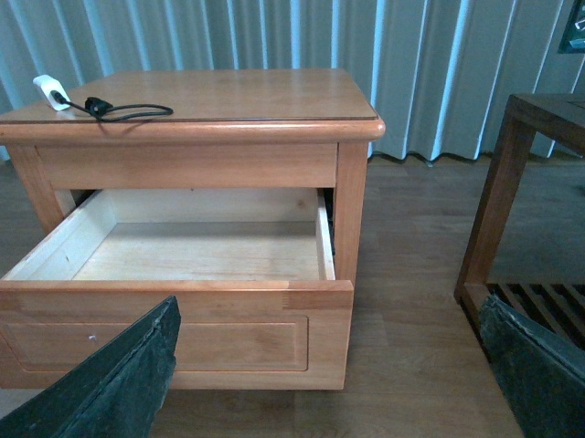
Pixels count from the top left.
1. left or right of the gripper, the drawer at [242, 255]? Return JSON.
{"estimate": "left"}
2. What is the depth gap between the gripper fingertips and the drawer at [242, 255], along the approach direction only? Report lengths in centimetres. Return JSON.
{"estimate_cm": 35.7}
